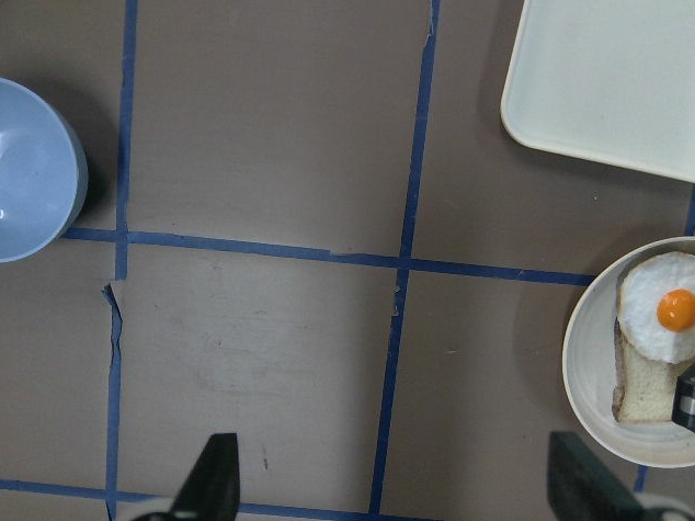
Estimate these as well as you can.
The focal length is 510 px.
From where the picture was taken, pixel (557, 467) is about 13.9 cm away.
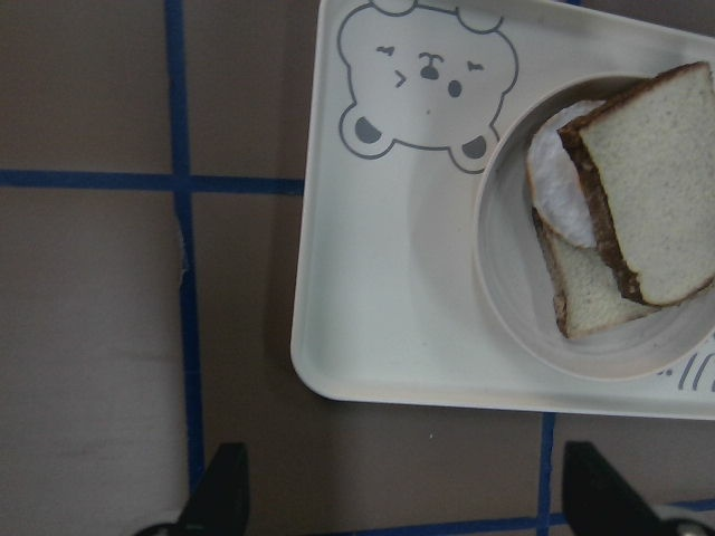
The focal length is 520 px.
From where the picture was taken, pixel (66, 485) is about 33.1 cm away.
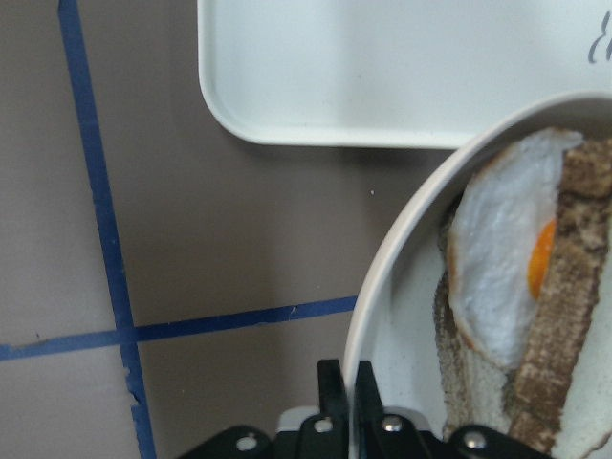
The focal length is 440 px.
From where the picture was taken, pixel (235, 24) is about 23.6 cm away.
